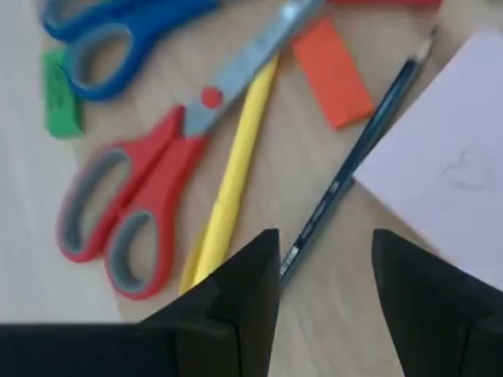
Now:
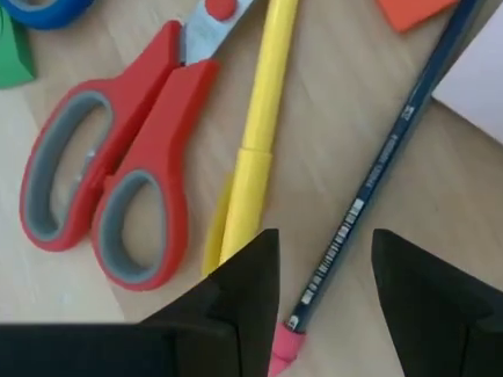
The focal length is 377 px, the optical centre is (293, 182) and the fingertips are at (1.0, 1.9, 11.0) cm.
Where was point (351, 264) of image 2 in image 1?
[290, 298]
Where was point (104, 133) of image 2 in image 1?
[123, 179]
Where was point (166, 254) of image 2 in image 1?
[156, 273]
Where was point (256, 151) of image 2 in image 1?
[228, 203]
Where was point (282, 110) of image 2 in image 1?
[249, 176]
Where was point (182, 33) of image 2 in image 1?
[184, 114]
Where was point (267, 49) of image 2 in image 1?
[242, 131]
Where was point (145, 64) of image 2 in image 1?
[156, 133]
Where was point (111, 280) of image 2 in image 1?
[114, 288]
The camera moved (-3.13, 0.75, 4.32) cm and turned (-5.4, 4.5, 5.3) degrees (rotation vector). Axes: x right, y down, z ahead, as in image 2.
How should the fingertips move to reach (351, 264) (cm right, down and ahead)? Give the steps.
Match in image 1: (290, 298)
Lens distortion: small
Corrected for the turn = (290, 298) rotated by (5.4, -4.5, -5.3) degrees = (270, 262)
Parallax in x = 270 - 351 = -81 px
Pixels from centre = 270 - 293 = -23 px
Depth = (focal length * move right - pixels from centre * move ahead) / parallax = (377 * (-3.13) - (-23) * 4.32) / (-81) = (-1180.01 - (-99.36)) / (-81) = -1080.65 / (-81) = 13.3 cm
Right of the camera = (x - centre x) * depth / focal length = (351 - 293) * 13.3 / 377 = 2.0 cm
Down from the camera = (y - centre y) * depth / focal length = (264 - 182) * 13.3 / 377 = 2.9 cm
From the fingertips = (right, down, depth) - fingertips = (2.0, 2.9, 13.3) - (1.0, 1.9, 11.0) = (1.0, 1.0, 2.3) cm
Between the fingers? no
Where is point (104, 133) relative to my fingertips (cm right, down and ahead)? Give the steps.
Match in image 1: (123, 179)
Lens distortion: small
Corrected for the turn = (123, 179) rotated by (5.4, -4.5, -5.3) degrees = (84, 160)
Parallax in y = 160 - 133 = 27 px
Pixels from centre = 160 - 182 = -22 px
Depth = (focal length * move down - pixels from centre * move ahead) / parallax = (377 * 0.75 - (-22) * 4.32) / 27 = (282.75 - (-95.04)) / 27 = 377.79 / 27 = 14.0 cm
Right of the camera = (x - centre x) * depth / focal length = (104 - 293) * 14.0 / 377 = -7.0 cm
Down from the camera = (y - centre y) * depth / focal length = (133 - 182) * 14.0 / 377 = -1.8 cm
From the fingertips = (right, down, depth) - fingertips = (-7.0, -1.8, 14.0) - (1.0, 1.9, 11.0) = (-8.0, -3.7, 3.0) cm
Between the fingers? no
